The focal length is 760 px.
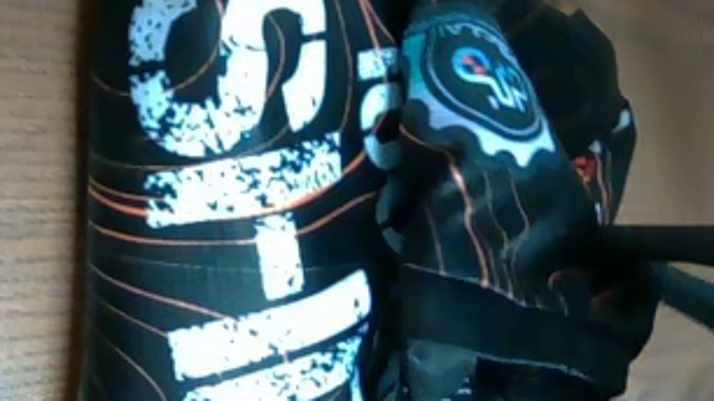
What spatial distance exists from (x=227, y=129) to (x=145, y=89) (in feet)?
0.068

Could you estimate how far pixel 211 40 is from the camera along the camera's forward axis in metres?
0.166

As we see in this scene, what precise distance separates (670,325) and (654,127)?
126 millimetres

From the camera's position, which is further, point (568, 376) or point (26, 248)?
point (568, 376)

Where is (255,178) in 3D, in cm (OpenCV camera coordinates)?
(-2.5, -0.5, 17.9)

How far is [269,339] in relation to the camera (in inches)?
7.38

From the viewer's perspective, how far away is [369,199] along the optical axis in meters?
0.200

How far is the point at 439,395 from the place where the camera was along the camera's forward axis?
20.6 cm

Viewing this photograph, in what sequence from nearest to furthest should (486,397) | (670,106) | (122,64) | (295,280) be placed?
(122,64)
(295,280)
(486,397)
(670,106)

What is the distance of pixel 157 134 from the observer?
0.167 m

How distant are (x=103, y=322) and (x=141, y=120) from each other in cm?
5.1

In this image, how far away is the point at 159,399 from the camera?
0.179 meters

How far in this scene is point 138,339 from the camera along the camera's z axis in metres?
0.177

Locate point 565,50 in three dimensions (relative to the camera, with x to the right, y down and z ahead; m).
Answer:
(0.065, -0.048, 0.253)

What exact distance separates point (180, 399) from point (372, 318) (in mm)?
56

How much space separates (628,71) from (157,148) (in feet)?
0.908

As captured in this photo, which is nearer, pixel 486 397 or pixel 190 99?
pixel 190 99

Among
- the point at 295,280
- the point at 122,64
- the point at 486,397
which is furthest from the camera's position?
the point at 486,397

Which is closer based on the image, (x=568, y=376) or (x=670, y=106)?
(x=568, y=376)

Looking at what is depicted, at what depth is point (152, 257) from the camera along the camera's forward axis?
17.3cm

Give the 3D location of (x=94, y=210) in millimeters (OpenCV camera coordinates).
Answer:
(-64, 3, 176)

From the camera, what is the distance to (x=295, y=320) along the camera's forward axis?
0.190m

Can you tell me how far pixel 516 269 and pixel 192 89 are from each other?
95 mm
